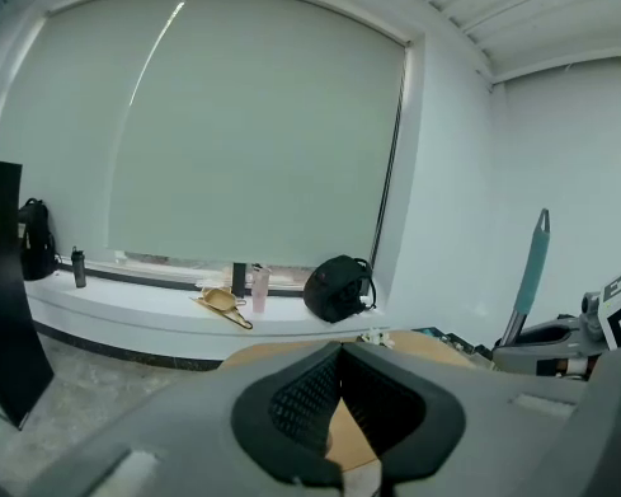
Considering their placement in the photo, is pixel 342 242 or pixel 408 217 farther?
pixel 342 242

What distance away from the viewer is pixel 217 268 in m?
1.25

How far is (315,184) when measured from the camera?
112.5cm

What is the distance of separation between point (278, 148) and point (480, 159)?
1.61m

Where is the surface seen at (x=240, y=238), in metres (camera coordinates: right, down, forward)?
(-0.398, -0.058, 1.080)

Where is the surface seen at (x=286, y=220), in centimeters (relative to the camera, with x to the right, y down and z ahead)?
(-14.3, -16.4, 112.5)

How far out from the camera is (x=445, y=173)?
1.08 metres

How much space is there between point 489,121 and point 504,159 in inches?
15.76

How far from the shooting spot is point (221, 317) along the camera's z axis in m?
0.94

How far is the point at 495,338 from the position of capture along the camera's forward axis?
3.623ft

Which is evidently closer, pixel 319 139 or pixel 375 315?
pixel 319 139

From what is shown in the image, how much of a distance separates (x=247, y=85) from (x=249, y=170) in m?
0.51

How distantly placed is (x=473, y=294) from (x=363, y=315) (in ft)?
3.90

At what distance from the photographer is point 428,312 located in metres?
1.28

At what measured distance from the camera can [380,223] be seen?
129.5 centimetres

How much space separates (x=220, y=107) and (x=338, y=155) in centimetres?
74.3

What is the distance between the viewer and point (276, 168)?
1049 millimetres

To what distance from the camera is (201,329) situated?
0.91 m

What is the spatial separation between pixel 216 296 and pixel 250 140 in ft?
2.90

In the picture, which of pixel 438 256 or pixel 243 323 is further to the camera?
pixel 438 256

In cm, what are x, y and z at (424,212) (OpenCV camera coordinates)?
(73.3, -23.6, 109.7)
